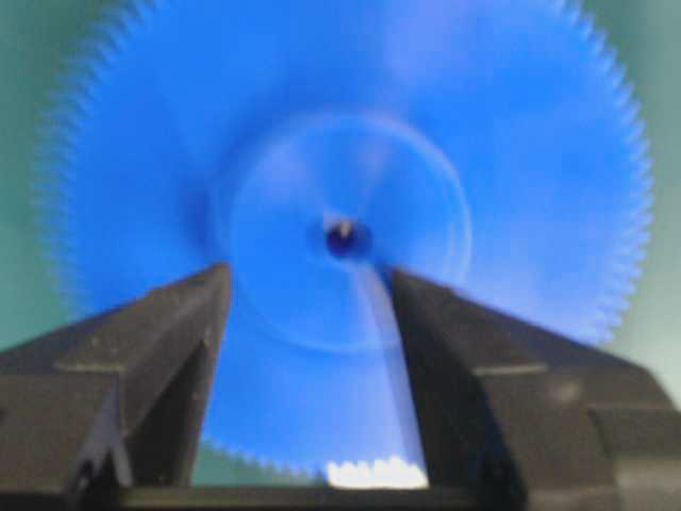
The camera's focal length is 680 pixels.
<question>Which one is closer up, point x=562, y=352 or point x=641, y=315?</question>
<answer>point x=562, y=352</answer>
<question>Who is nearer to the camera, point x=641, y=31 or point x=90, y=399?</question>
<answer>point x=90, y=399</answer>
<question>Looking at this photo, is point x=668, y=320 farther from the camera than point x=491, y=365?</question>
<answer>yes</answer>
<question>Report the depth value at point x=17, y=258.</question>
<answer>around 10.3 inches</answer>
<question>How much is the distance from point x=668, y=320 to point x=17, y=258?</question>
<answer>around 9.8 inches</answer>
